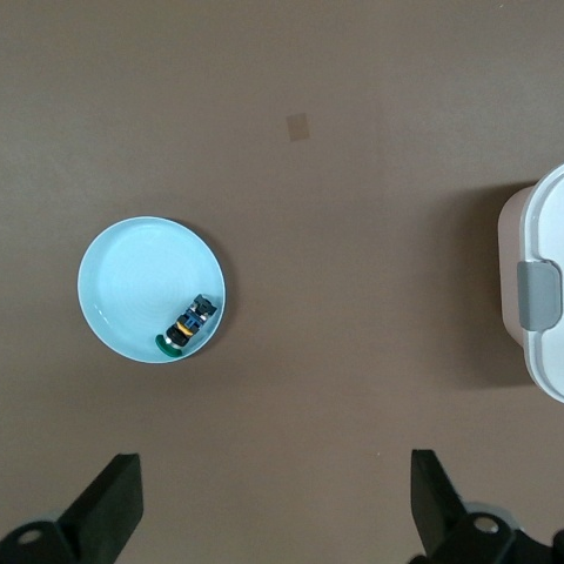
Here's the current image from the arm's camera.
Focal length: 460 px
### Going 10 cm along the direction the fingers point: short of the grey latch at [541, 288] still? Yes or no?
Yes

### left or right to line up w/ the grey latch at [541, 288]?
Should be right.

